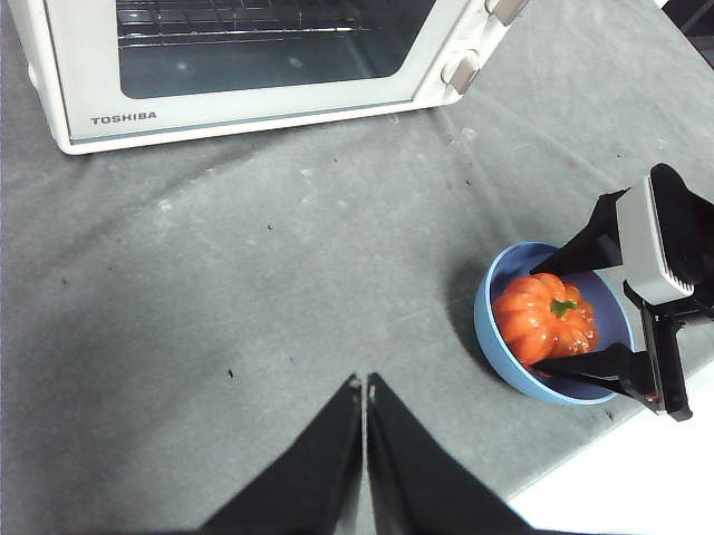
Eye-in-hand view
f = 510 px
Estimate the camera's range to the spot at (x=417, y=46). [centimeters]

about 41.8 cm

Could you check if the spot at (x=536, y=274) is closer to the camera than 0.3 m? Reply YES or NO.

NO

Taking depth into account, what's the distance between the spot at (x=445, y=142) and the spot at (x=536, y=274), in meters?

about 0.188 m

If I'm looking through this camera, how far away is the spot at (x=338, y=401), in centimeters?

about 10.3 cm

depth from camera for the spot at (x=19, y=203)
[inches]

about 13.6 in

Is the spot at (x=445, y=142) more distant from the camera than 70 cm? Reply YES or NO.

NO

